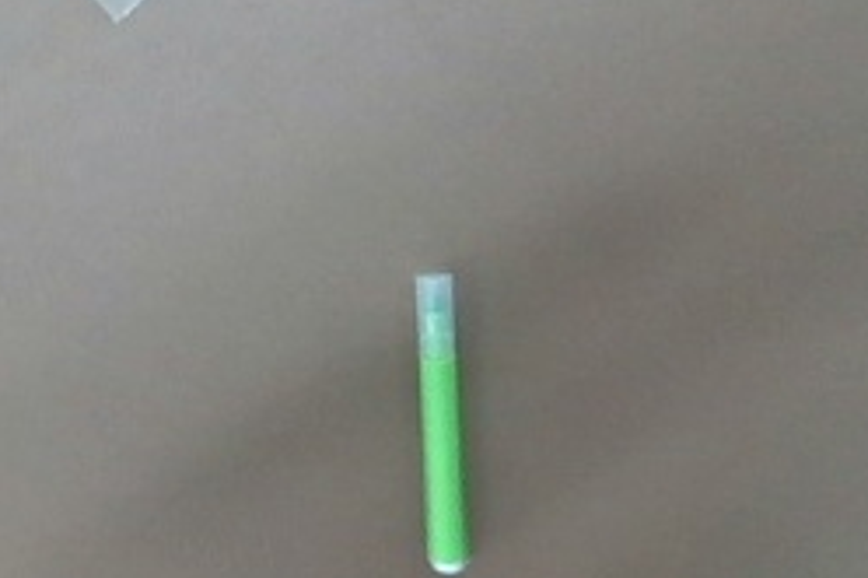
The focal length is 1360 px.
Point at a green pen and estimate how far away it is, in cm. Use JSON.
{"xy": [439, 289], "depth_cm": 56.5}
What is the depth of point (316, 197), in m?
0.56
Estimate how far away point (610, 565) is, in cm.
59.9
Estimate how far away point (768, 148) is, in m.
0.56
